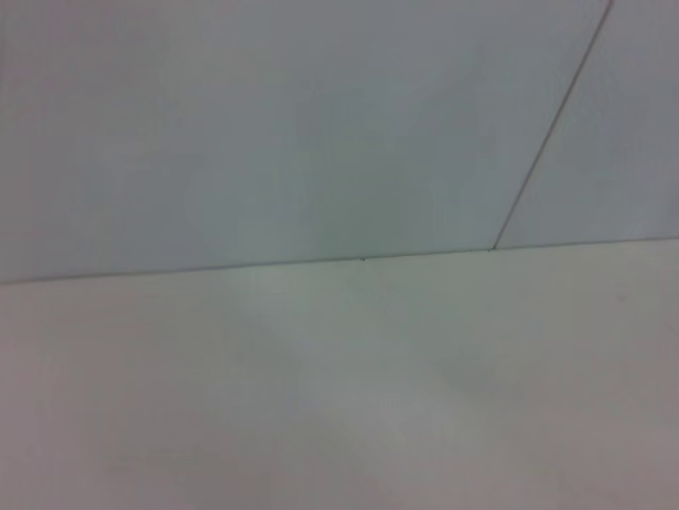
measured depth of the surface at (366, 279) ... 0.432 meters
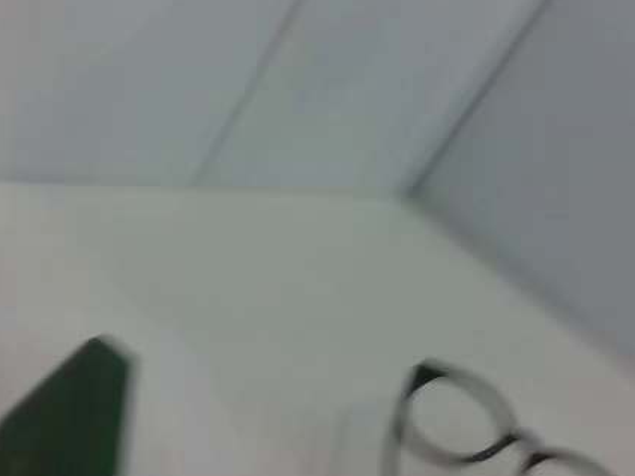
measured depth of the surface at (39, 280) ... 0.460 meters
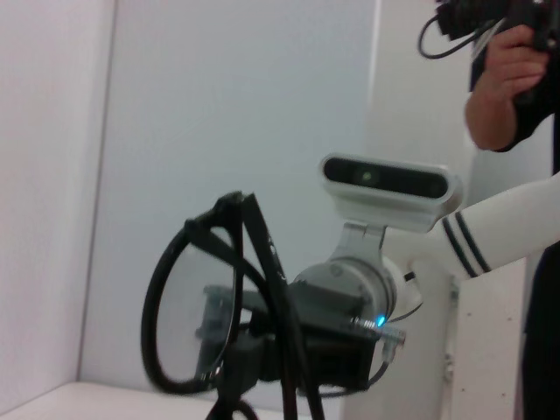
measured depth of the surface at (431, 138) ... 1.944 meters
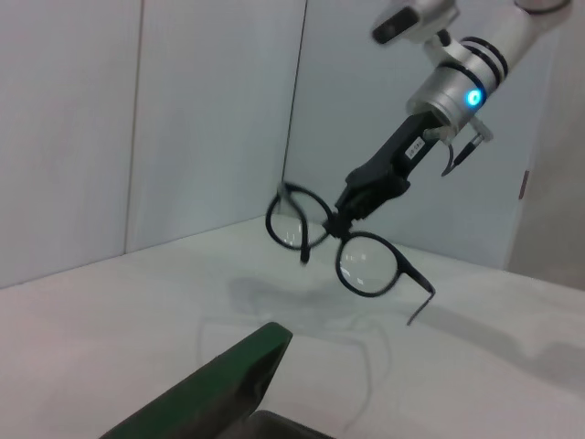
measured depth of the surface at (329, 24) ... 0.899 meters
